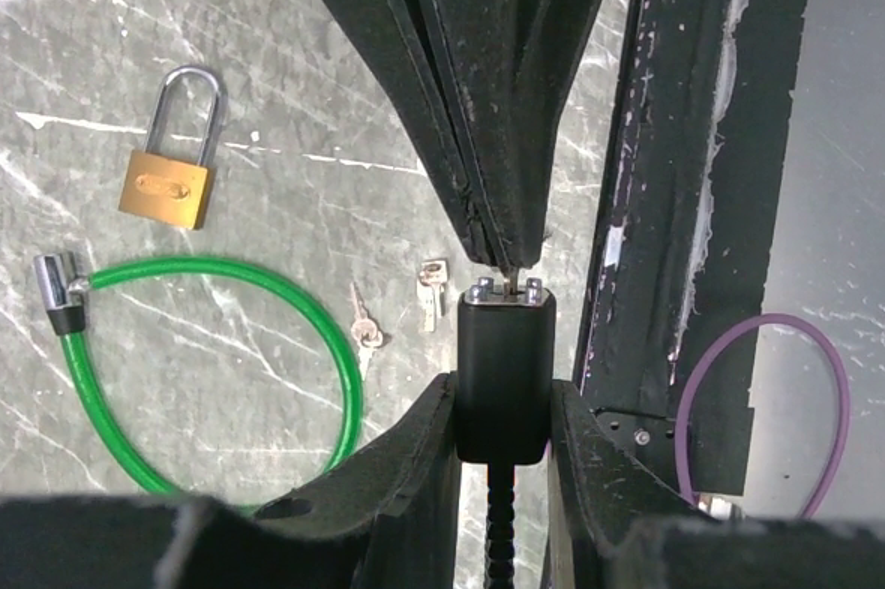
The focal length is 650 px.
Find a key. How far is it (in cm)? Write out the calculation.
Position in the image: (431, 278)
Endpoints: (432, 260), (432, 330)
Size in pixels = 330 − 260 = 70 px
True size ≈ 5.1 cm
Depth = focal length × true size / size in pixels = 650 × 5.1 / 70 = 47.4 cm
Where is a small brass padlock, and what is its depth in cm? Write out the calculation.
Position in the image: (167, 183)
Endpoints: (159, 218), (196, 65)
Size in pixels = √((196 − 159)² + (218 − 65)²) = 157 px
True size ≈ 11.6 cm
Depth = focal length × true size / size in pixels = 650 × 11.6 / 157 = 48.0 cm
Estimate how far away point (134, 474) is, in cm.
47.0
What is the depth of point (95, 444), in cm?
47.7
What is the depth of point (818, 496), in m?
0.466
